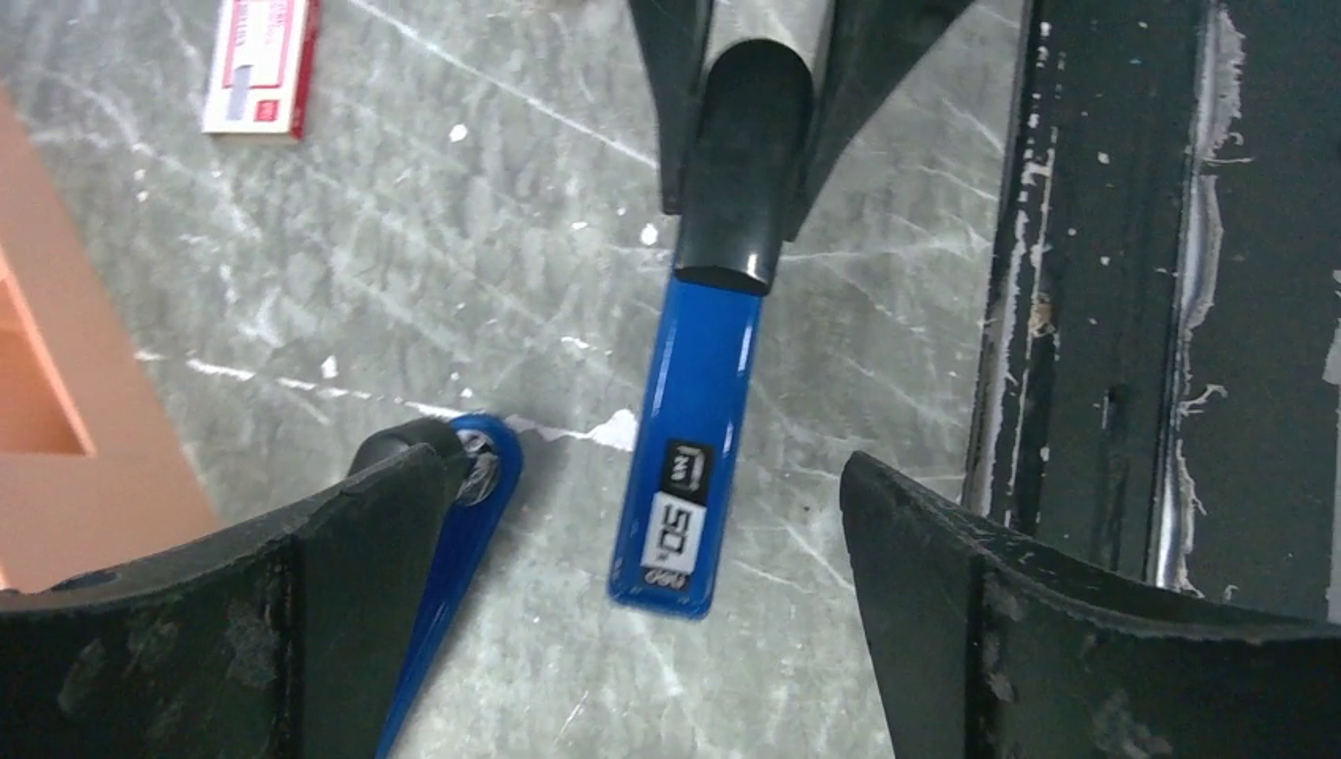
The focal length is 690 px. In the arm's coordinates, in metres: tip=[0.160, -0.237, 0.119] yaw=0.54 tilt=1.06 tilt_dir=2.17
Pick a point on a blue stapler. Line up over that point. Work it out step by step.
Blue stapler: pixel (690, 443)
Where the gripper would land: (653, 468)
Offset right in the picture ≈ 0.009 m
Offset up in the picture ≈ 0.006 m
Picture right, in the arm's axes = (cos(yaw), sin(yaw)) = (cos(0.54), sin(0.54)) = (0.858, 0.514)
Picture up, in the arm's axes = (-sin(yaw), cos(yaw)) = (-0.514, 0.858)
Move = offset right × picture right + offset up × picture up = 0.009 × (0.858, 0.514) + 0.006 × (-0.514, 0.858) = (0.005, 0.010) m
Target = tip + move = (0.160, -0.237) + (0.005, 0.010) = (0.165, -0.227) m
Distance to move = √(0.005² + 0.010²) = 0.011 m
Lined up before moving (within 0.02 m)? 0.011 < 0.02, so yes
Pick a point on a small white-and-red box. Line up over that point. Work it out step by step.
Small white-and-red box: pixel (261, 65)
Where the gripper would land: (653, 468)
Offset right in the picture ≈ -0.182 m
Offset up in the picture ≈ 0.172 m
Picture right, in the arm's axes = (cos(yaw), sin(yaw)) = (cos(0.54), sin(0.54)) = (0.858, 0.514)
Picture up, in the arm's axes = (-sin(yaw), cos(yaw)) = (-0.514, 0.858)
Move = offset right × picture right + offset up × picture up = -0.182 × (0.858, 0.514) + 0.172 × (-0.514, 0.858) = (-0.245, 0.054) m
Target = tip + move = (0.160, -0.237) + (-0.245, 0.054) = (-0.085, -0.183) m
Distance to move = √((-0.245)² + 0.054²) = 0.251 m
Lined up before moving (within 0.02 m)? 0.251 ≥ 0.02, so no
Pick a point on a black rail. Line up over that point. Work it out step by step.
Black rail: pixel (1109, 237)
Where the gripper would land: (653, 468)
Offset right in the picture ≈ 0.163 m
Offset up in the picture ≈ 0.093 m
Picture right, in the arm's axes = (cos(yaw), sin(yaw)) = (cos(0.54), sin(0.54)) = (0.858, 0.514)
Picture up, in the arm's axes = (-sin(yaw), cos(yaw)) = (-0.514, 0.858)
Move = offset right × picture right + offset up × picture up = 0.163 × (0.858, 0.514) + 0.093 × (-0.514, 0.858) = (0.092, 0.164) m
Target = tip + move = (0.160, -0.237) + (0.092, 0.164) = (0.252, -0.073) m
Distance to move = √(0.092² + 0.164²) = 0.188 m
Lined up before moving (within 0.02 m)? 0.188 ≥ 0.02, so no
